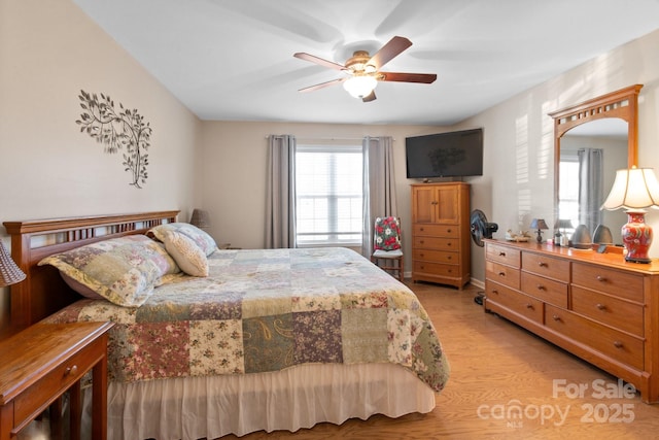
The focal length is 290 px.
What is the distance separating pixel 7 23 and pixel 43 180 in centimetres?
77

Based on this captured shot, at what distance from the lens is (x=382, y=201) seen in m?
4.62

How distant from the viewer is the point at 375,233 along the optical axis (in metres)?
4.53

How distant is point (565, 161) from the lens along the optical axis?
289 centimetres

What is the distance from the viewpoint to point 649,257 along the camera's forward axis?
217 cm

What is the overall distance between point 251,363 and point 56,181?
1.55 meters

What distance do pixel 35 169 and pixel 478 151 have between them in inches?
180

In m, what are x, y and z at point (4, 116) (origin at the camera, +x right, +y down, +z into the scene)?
(-1.56, -0.50, 1.41)

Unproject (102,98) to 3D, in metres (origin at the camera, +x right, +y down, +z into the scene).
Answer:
(-1.64, -0.88, 2.12)

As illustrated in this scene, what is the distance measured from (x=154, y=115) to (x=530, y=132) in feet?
13.3

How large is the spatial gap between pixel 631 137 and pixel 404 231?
112 inches

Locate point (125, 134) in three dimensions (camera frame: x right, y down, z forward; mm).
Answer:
(-1668, -697, 2393)

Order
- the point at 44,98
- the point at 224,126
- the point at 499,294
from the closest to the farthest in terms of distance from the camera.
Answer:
the point at 44,98 → the point at 499,294 → the point at 224,126

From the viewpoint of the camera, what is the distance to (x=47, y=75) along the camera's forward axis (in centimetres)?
164

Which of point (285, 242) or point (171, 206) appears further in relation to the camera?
point (285, 242)

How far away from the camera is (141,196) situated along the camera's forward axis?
2.70 metres

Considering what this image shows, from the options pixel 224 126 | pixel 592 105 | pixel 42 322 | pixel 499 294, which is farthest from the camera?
pixel 224 126

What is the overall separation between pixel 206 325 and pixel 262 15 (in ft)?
6.51

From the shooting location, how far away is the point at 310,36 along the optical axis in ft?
7.33

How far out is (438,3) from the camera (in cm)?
188

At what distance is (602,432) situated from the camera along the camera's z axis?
160 centimetres

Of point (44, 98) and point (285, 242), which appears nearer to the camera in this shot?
point (44, 98)

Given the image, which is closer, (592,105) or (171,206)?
(592,105)
